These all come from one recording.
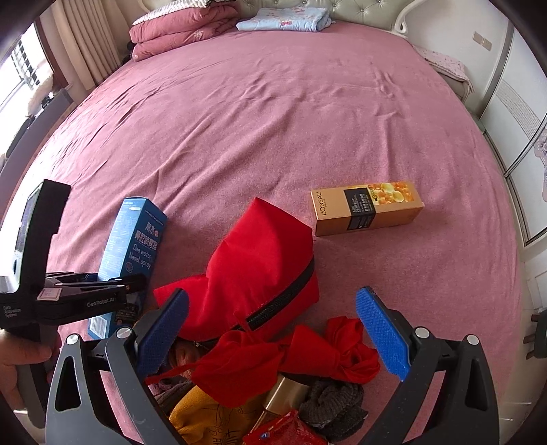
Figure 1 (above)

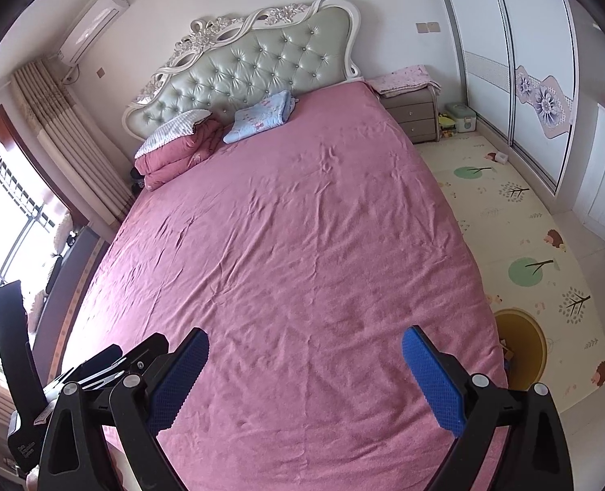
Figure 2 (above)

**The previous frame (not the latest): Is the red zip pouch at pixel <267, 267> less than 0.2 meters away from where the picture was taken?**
Yes.

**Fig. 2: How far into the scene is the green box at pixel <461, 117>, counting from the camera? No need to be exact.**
Looks like 1.49 meters.

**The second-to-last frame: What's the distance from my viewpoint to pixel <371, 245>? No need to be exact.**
It's 0.21 meters away.

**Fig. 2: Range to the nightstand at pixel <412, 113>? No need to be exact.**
Around 1.46 meters.

